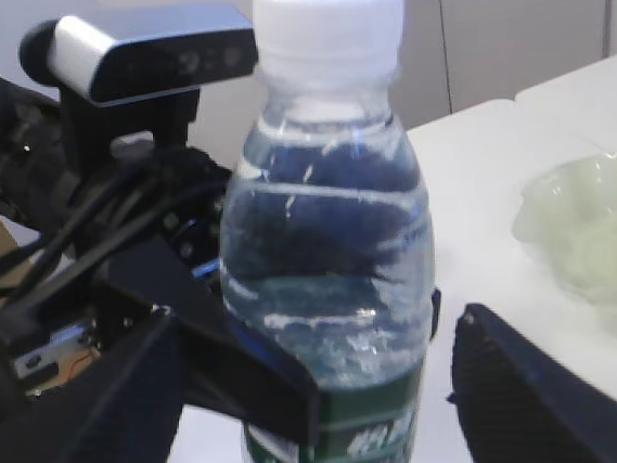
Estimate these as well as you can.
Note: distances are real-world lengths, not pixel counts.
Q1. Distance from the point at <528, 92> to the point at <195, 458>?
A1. 69.4cm

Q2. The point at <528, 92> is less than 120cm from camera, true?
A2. yes

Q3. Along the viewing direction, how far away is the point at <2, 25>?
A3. 111.7cm

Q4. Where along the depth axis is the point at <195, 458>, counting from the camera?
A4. 46.2cm

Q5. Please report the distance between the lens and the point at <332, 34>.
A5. 11.7cm

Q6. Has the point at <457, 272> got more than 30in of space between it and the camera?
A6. no

